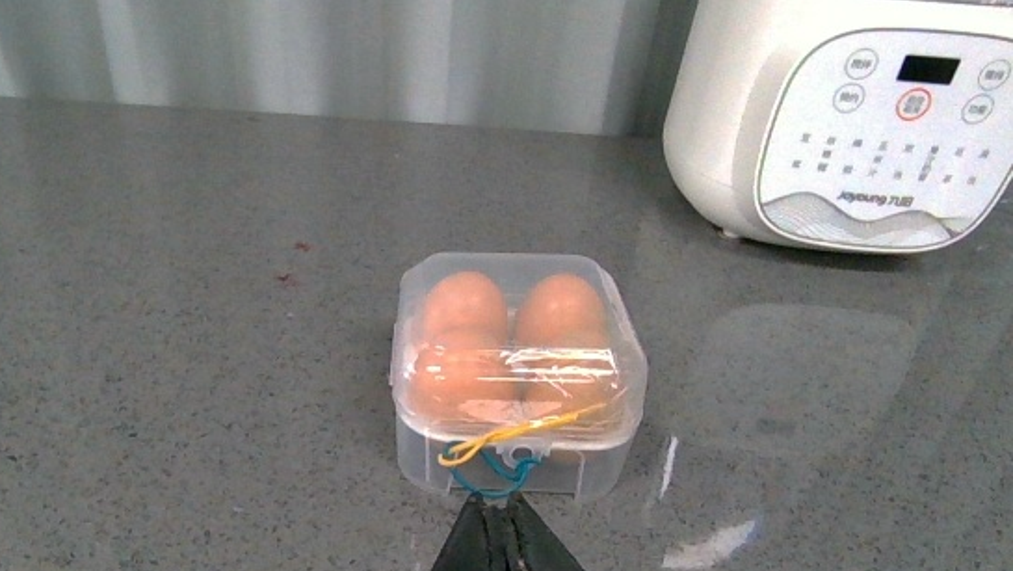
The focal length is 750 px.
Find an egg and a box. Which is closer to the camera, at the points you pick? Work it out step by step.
Egg: pixel (465, 302), depth ≈ 31.6 cm
Box: pixel (519, 361), depth ≈ 28.3 cm
Comparison: 28.3 < 31.6
Closer to the camera: box
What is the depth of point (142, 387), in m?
0.349
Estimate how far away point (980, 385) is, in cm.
38.5
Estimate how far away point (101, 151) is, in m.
0.621
